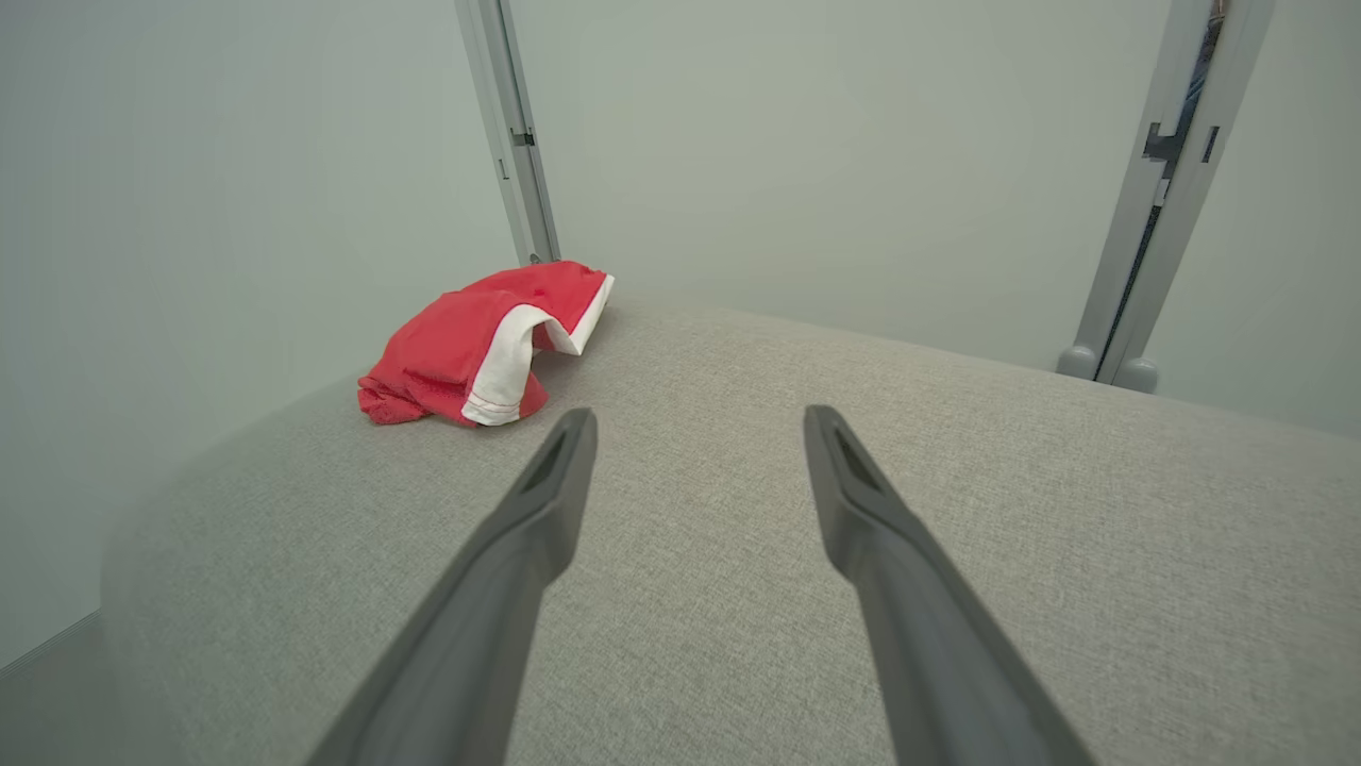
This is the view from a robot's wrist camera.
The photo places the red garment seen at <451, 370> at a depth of 37.6 centimetres.
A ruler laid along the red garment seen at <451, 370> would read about 20.3 centimetres.
